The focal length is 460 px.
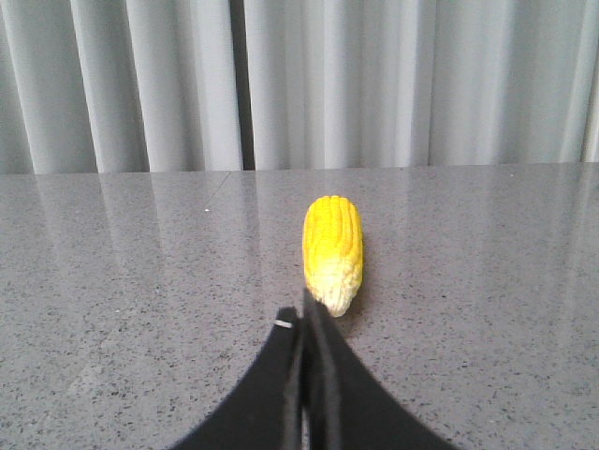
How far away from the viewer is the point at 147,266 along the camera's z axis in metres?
0.418

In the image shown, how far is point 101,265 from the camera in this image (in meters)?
0.422

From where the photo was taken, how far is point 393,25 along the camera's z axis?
0.672m

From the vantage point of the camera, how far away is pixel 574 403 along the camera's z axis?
0.788ft

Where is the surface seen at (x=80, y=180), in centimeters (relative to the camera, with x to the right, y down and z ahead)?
(-34.2, -5.3, 73.6)

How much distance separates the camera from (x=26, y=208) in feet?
1.971

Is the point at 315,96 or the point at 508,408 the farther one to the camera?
the point at 315,96

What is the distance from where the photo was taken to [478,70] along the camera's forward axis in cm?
69.6

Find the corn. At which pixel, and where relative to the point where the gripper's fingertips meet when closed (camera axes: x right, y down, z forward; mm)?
(334, 251), offset (24, -5, 212)

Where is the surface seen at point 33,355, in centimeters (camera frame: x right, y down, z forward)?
(-16.7, 9.0, 29.5)

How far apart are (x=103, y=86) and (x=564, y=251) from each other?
66.4 centimetres

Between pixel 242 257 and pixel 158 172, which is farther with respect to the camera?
pixel 158 172

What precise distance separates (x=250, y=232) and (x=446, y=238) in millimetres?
201

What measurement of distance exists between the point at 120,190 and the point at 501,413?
22.69 inches

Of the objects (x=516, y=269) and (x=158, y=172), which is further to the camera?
(x=158, y=172)

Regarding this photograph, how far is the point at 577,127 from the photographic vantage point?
2.345ft

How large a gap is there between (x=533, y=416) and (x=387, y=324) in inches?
4.04

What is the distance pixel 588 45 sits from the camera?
669 millimetres
